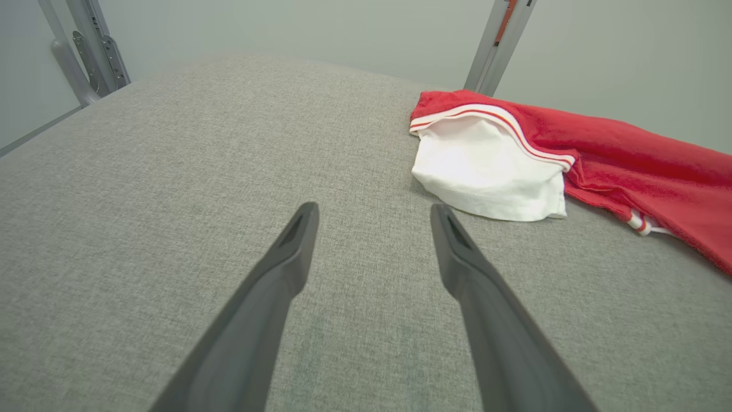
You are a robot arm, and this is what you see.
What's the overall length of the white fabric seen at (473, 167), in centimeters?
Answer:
around 11.7 centimeters
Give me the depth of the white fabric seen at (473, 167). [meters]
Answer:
around 0.211 meters
